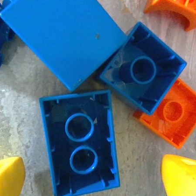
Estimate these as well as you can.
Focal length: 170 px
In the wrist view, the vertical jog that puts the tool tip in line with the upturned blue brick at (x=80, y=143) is 1.6 centimetres up.
